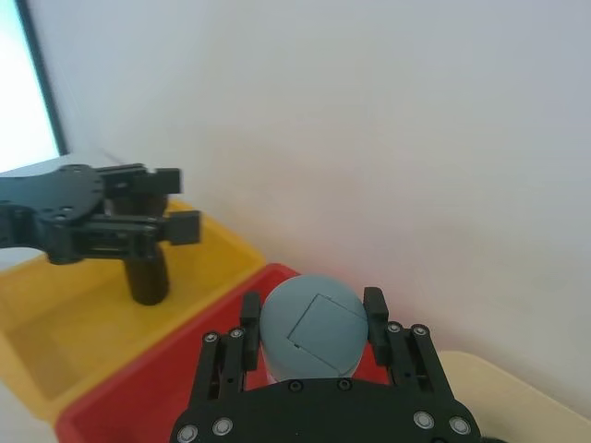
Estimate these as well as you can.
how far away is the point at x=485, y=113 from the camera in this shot 24.0cm
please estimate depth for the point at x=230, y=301 33.4cm
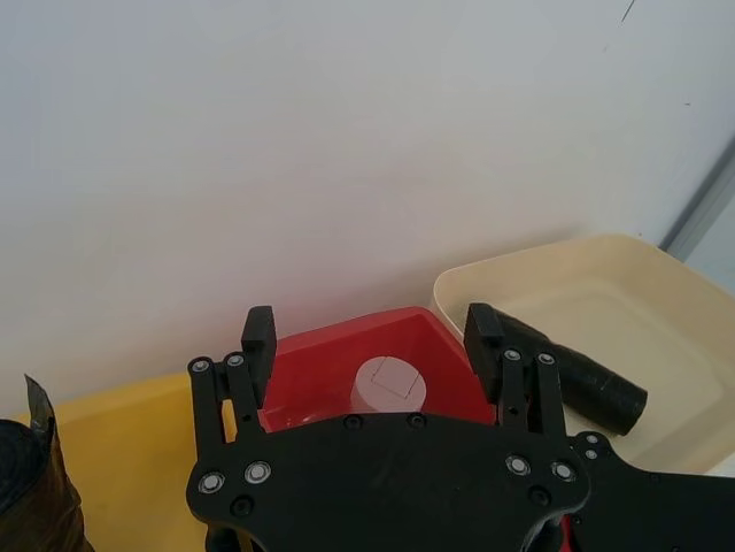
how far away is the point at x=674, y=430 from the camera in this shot 42.8cm
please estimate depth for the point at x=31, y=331 27.9cm
